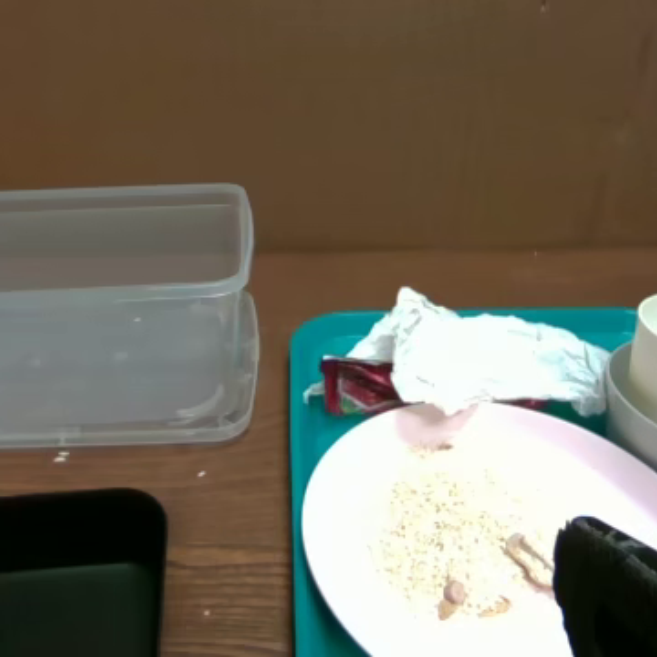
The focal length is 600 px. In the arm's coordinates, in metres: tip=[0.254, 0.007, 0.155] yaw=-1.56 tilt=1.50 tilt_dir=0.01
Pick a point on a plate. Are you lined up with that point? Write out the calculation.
Plate: at (493, 531)
Where the gripper would land if it went straight down: below the image
Gap right in the image ≈ 0.104 m
Gap up in the image ≈ 0.134 m
Image right, in the arm's axes = (cos(yaw), sin(yaw)) = (cos(-1.56), sin(-1.56)) = (0.011, -1.000)
Image up, in the arm's axes = (-sin(yaw), cos(yaw)) = (1.000, 0.011)
Move = gap right × image right + gap up × image up = 0.104 × (0.011, -1.000) + 0.134 × (1.000, 0.011) = (0.135, -0.103) m
Goal = tip + move = (0.254, 0.007) + (0.135, -0.103) = (0.389, -0.096) m
Distance to move = √(0.135² + (-0.103)²) = 0.170 m
Lined up (within 0.02 m)? 0.170 ≥ 0.02, so no
